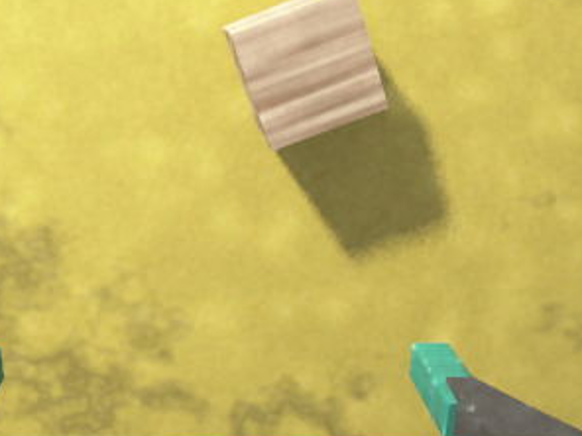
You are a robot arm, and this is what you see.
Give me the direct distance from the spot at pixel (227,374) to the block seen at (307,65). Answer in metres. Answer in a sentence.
Measured point to point, the spot at pixel (227,374) and the block seen at (307,65) are 0.142 m apart.

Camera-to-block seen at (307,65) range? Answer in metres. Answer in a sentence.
From the look of it, the block seen at (307,65) is 0.193 m from the camera.

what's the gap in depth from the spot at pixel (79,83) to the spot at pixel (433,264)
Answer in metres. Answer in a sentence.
From the camera, the spot at pixel (433,264) is more distant than the spot at pixel (79,83) by 0.051 m.

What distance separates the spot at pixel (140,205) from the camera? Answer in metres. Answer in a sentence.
The estimated depth of the spot at pixel (140,205) from the camera is 0.239 m.

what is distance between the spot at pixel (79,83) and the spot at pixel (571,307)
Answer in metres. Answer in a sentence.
Taking depth into account, the spot at pixel (79,83) and the spot at pixel (571,307) are 0.222 m apart.

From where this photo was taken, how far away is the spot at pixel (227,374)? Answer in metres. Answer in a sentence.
Seen from the camera, the spot at pixel (227,374) lies at a depth of 0.272 m.

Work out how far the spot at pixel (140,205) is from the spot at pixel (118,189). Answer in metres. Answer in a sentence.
The spot at pixel (118,189) lies at a distance from the spot at pixel (140,205) of about 0.010 m.

